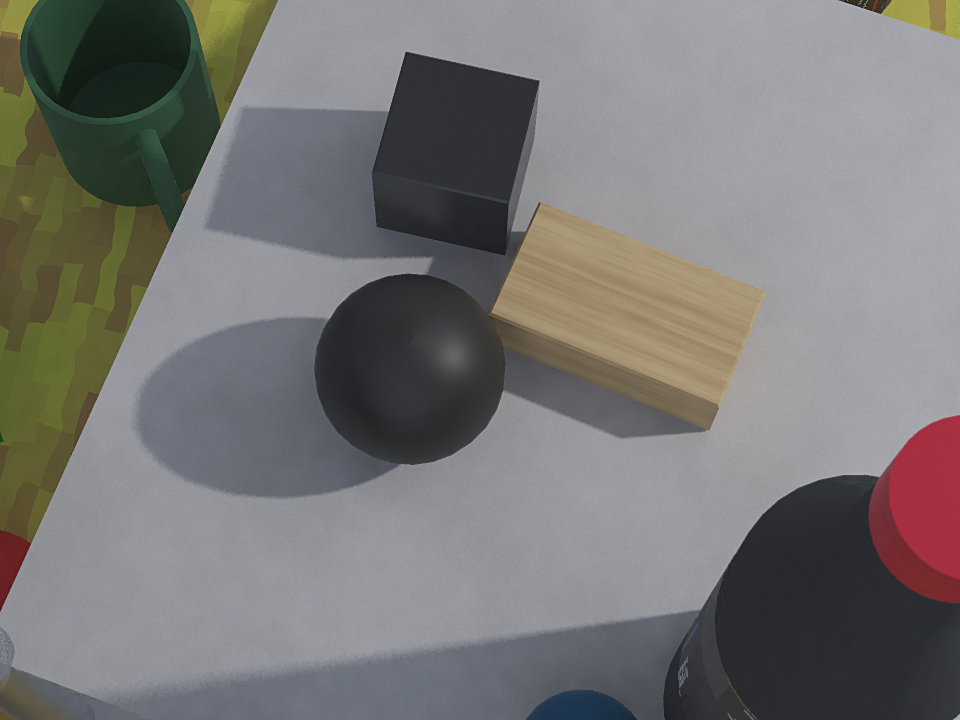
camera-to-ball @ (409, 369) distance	0.526 m
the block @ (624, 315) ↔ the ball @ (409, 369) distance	0.074 m
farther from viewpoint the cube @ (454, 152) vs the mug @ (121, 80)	The mug
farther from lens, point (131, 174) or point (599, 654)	Point (131, 174)
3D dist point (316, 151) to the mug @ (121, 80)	0.333 m
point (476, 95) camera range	0.567 m
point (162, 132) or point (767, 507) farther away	Point (162, 132)
